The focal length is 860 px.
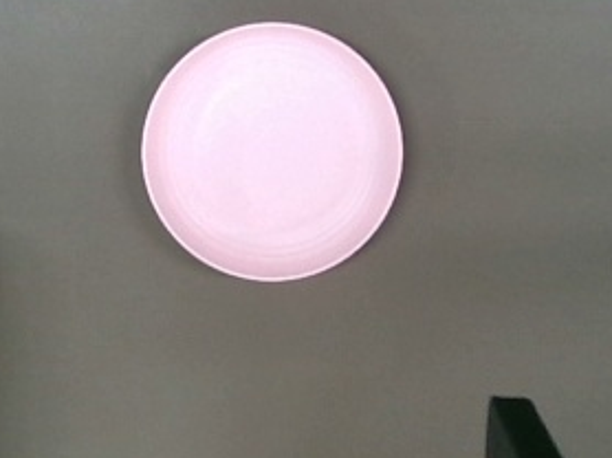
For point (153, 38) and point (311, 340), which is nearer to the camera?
point (153, 38)

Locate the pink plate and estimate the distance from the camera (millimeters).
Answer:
[271, 150], 672 millimeters

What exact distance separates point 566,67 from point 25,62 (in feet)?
1.40

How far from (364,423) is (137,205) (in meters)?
0.26

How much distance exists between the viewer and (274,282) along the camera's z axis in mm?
701

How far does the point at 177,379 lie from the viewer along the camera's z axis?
71.6cm

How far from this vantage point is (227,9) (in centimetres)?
65.2

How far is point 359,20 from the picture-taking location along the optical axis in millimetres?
657

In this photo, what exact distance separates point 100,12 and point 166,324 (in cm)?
25.6

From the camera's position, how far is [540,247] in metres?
0.70

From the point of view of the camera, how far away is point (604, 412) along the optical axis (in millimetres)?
731

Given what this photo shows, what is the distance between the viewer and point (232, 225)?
2.234 feet

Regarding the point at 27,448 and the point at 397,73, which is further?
the point at 27,448

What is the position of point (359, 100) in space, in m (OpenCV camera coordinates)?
(0.042, -0.101, 0.661)

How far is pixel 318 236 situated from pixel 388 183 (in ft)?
0.23

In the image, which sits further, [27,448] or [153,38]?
[27,448]

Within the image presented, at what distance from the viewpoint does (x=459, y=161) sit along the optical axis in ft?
2.24

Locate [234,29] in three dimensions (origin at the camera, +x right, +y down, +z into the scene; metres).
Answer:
(-0.055, -0.152, 0.638)
